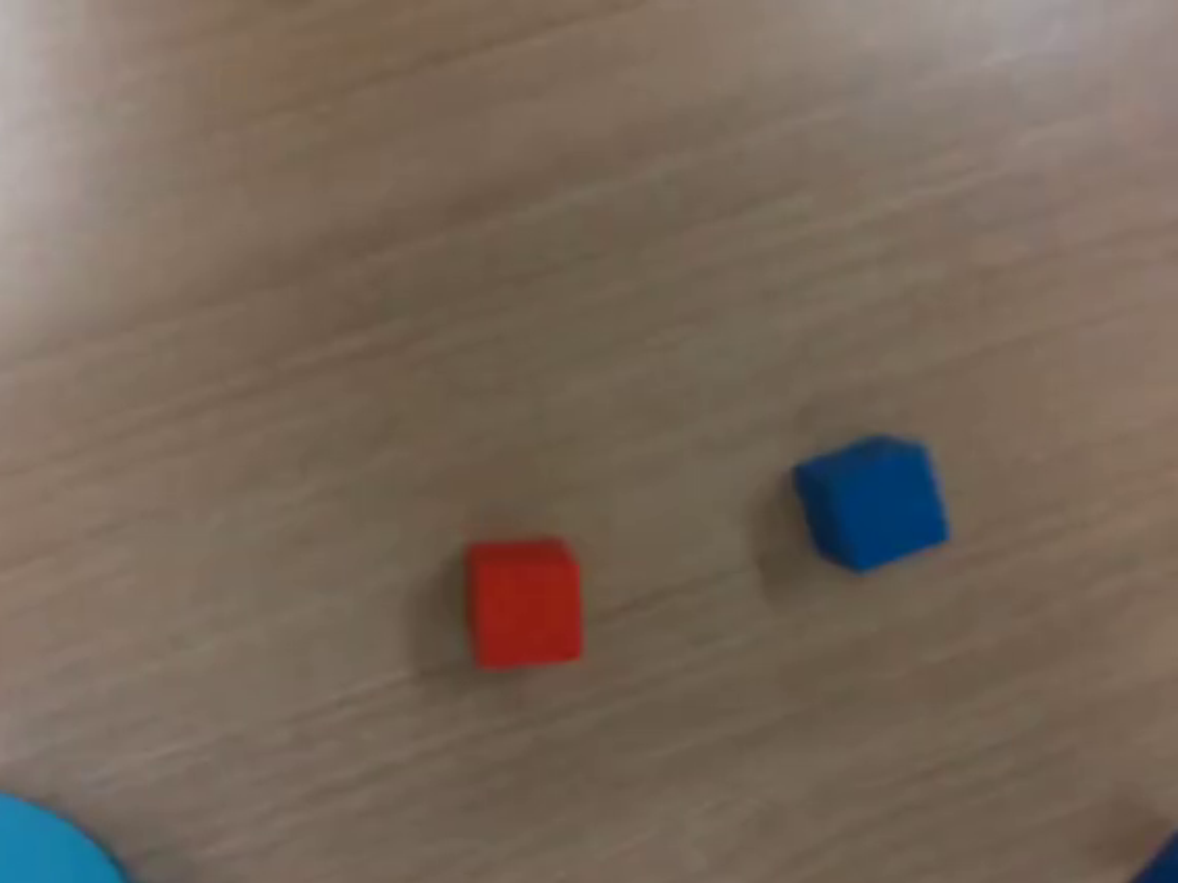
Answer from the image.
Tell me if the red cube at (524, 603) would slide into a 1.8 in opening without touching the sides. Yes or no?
Yes
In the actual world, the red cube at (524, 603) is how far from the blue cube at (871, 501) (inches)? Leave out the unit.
3.5
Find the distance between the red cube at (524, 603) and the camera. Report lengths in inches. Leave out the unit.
11.9
